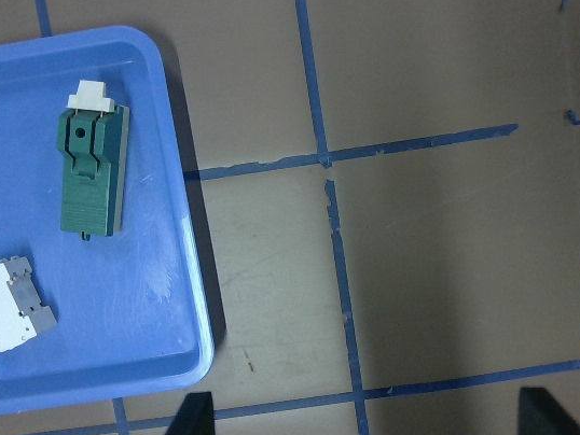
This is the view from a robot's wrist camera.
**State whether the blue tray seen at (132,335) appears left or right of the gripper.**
left

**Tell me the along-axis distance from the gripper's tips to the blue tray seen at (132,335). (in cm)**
32.2

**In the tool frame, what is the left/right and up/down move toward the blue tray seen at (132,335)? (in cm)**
left by 20.3, then down by 9.2

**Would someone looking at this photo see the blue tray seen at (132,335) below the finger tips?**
no

